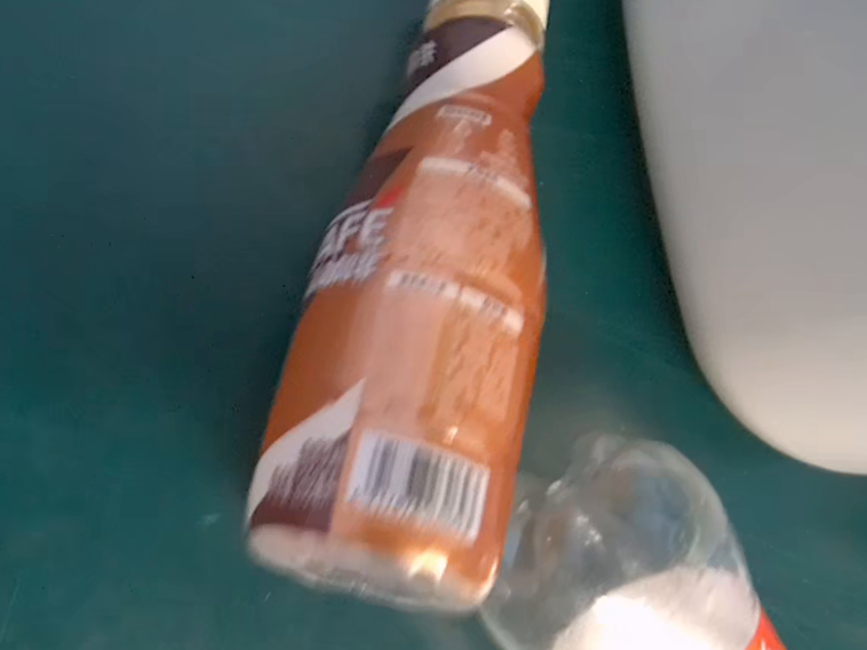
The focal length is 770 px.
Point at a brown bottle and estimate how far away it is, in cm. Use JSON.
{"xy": [382, 486], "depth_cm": 15.1}
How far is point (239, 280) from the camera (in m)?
0.207
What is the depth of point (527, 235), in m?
0.177
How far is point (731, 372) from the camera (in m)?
0.217
